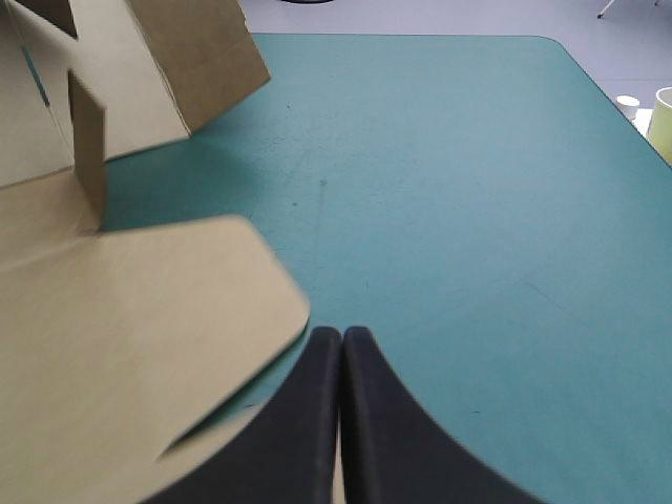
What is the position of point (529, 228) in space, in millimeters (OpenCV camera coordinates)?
(150, 1, 402)

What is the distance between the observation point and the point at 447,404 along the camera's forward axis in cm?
28.5

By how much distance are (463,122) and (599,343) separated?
0.28 m

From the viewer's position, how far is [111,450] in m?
0.26

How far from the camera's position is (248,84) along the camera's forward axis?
471 mm

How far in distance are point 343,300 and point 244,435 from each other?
26.7 centimetres

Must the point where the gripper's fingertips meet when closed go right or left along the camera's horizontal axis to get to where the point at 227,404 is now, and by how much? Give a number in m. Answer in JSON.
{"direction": "left", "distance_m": 0.059}

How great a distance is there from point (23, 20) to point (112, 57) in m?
0.07

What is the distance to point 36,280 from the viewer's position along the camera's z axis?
34.8cm

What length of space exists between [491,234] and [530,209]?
1.96 inches

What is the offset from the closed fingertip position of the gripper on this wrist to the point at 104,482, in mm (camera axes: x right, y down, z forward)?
(-110, 89, 126)

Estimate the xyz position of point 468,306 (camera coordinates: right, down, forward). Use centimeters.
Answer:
(8.8, 5.1, 34.0)

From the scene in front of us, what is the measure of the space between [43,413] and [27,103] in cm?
28.4

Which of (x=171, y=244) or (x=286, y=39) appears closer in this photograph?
(x=171, y=244)

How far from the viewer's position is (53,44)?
0.46 metres

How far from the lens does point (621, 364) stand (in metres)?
0.31

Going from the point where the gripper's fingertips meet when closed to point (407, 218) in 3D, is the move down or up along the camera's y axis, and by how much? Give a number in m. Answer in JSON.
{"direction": "up", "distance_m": 0.039}

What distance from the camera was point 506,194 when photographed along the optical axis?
43.4 cm

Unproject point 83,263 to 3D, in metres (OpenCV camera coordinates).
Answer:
(-0.174, 0.025, 0.362)

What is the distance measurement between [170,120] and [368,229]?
236mm

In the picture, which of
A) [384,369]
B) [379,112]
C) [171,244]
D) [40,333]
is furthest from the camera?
[379,112]

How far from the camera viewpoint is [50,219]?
1.301ft

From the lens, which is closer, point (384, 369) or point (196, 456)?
point (384, 369)

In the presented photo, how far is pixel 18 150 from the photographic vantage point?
1.419 feet

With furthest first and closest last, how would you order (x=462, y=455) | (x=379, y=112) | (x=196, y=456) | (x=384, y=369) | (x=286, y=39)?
(x=286, y=39) → (x=379, y=112) → (x=196, y=456) → (x=384, y=369) → (x=462, y=455)

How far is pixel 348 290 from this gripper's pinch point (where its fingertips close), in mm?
226

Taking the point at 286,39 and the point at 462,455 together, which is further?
the point at 286,39
